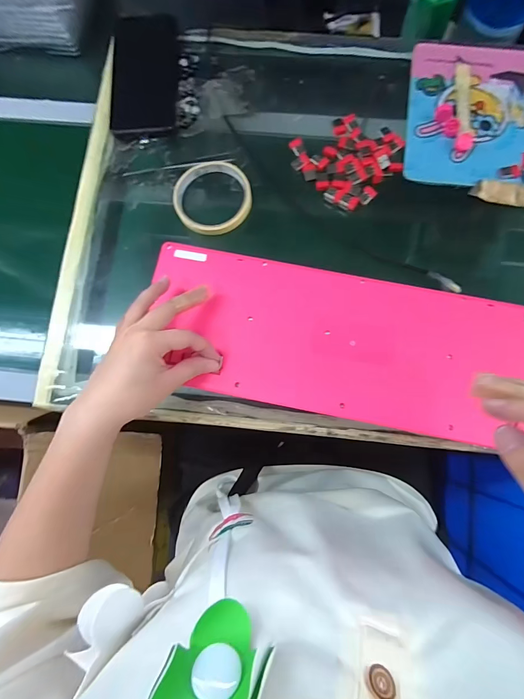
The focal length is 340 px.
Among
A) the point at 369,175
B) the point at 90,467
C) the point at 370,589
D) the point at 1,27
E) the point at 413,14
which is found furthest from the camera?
the point at 1,27

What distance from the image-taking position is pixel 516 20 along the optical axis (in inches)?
16.85

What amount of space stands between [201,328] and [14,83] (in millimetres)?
643

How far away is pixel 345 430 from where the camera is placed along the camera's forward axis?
0.345 meters

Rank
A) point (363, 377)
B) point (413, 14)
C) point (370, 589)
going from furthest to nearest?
point (413, 14) > point (363, 377) > point (370, 589)

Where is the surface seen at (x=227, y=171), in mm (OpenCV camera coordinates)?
(-37, -204, 422)

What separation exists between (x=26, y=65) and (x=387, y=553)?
0.883 meters

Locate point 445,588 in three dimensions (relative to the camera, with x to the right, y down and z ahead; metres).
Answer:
(0.124, 0.162, 0.212)

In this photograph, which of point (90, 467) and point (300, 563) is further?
point (90, 467)

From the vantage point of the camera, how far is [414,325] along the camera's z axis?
0.336 metres

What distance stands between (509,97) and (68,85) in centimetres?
69.7

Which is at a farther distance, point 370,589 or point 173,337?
point 173,337

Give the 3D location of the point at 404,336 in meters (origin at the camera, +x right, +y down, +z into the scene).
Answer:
(0.144, -0.010, 0.335)

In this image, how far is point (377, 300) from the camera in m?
0.348

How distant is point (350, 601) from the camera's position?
0.201 meters

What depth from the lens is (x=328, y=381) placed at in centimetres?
32.7

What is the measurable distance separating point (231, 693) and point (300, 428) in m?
0.218

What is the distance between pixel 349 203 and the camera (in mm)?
401

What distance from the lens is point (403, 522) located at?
300 millimetres

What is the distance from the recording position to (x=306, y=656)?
0.174m

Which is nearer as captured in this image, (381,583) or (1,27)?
(381,583)

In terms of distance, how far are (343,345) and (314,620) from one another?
8.81 inches
